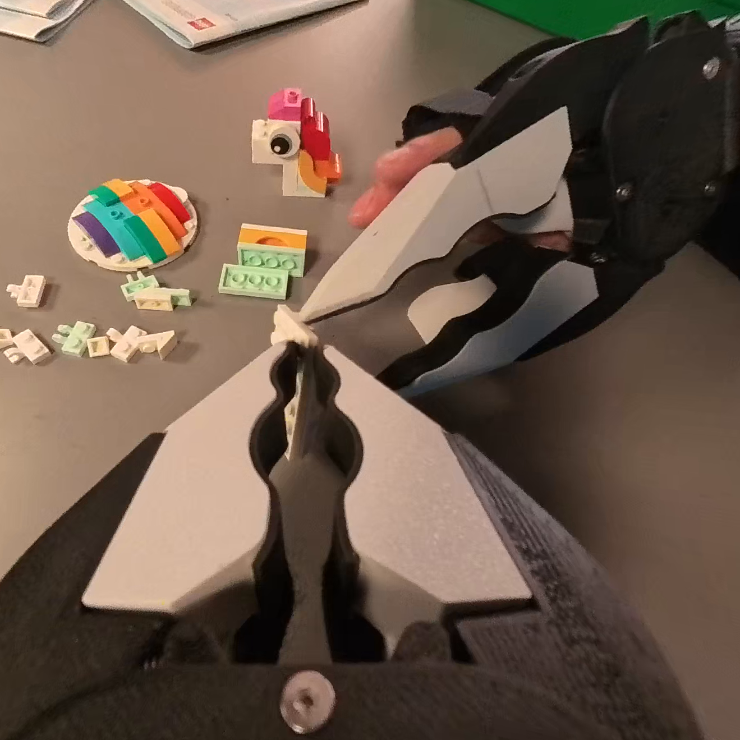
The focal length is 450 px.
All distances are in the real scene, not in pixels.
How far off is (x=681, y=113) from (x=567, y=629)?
174 mm

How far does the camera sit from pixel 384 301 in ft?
0.755

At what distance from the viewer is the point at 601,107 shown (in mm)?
159

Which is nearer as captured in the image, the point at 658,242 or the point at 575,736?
the point at 575,736

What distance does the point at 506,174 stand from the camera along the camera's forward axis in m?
0.153

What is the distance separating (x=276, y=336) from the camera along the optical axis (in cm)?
15.7

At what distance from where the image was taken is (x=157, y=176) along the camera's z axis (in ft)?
0.815

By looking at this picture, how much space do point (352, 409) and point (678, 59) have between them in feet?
0.505

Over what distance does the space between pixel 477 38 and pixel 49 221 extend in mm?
352

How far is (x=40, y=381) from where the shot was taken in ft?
0.568

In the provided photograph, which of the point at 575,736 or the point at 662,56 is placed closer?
the point at 575,736

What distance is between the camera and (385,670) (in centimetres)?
5.2

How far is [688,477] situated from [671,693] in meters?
0.179

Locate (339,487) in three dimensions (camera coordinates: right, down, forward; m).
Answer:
(-0.014, 0.047, 0.176)

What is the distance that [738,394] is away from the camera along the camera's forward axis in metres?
0.239

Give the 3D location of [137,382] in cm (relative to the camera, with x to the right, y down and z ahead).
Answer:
(-10.1, 0.6, 18.2)

